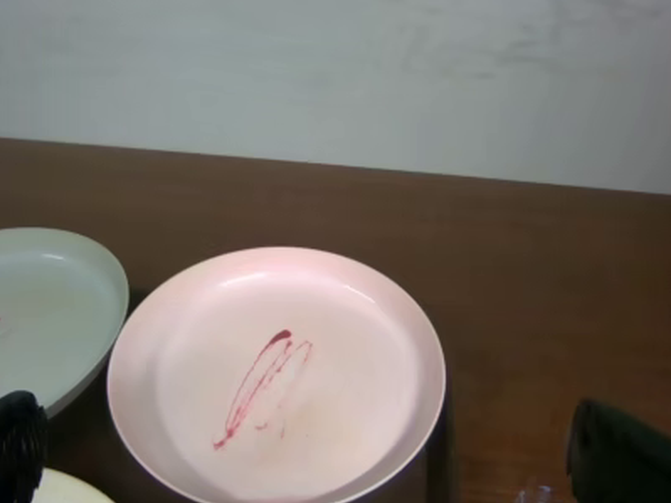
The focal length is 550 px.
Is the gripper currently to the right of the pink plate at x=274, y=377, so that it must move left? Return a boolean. true
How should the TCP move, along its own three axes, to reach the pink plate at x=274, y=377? left by 0.018 metres, down by 0.148 metres, forward by 0.184 metres
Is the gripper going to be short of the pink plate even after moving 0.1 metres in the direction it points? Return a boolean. true
